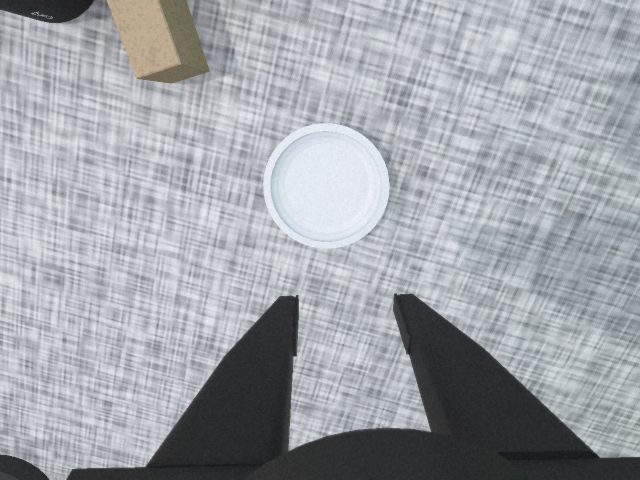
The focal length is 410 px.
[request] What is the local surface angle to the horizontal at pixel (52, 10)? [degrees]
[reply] About 90 deg.
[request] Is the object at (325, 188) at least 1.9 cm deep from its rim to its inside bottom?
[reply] Nope.
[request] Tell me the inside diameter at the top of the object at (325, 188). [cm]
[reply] About 7.6 cm.
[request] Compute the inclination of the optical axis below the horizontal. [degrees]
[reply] About 72 deg.
